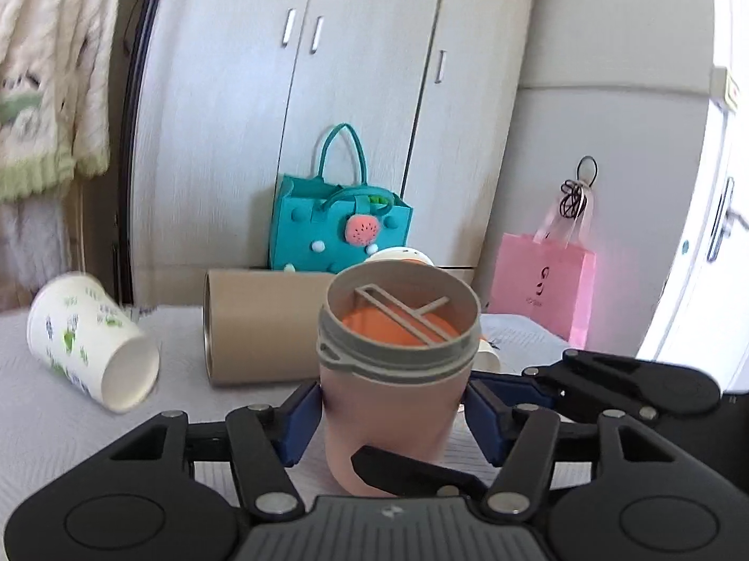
If my eyes are on the tan cylinder located at (x=259, y=317) and I'm where the camera is, should I glance left or right to spot the white paper cup located at (x=80, y=334)?
Answer:
left
If the white paper cup located at (x=80, y=334) were pushed a little toward the left edge of the frame, would it get farther from the centre?
Answer:
yes
